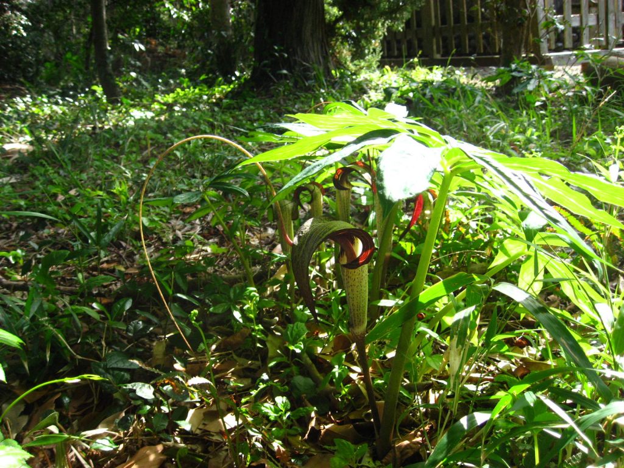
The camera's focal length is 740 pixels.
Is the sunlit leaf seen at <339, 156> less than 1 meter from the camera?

Yep

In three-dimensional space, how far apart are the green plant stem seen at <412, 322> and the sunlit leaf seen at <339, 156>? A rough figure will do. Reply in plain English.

The distance is about 0.20 meters.

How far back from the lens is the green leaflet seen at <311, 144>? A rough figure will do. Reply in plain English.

I'd estimate 0.59 meters.

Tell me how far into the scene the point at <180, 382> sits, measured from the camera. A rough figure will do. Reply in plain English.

It's roughly 0.81 meters from the lens.

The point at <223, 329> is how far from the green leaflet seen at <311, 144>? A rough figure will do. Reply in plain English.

They're about 0.43 meters apart.

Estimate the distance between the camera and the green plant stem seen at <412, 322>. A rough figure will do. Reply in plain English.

The camera is 0.65 meters from the green plant stem seen at <412, 322>.

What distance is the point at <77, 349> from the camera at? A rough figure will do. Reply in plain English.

Maybe 0.90 meters.

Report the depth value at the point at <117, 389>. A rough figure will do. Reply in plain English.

Roughly 0.81 meters from the viewpoint.

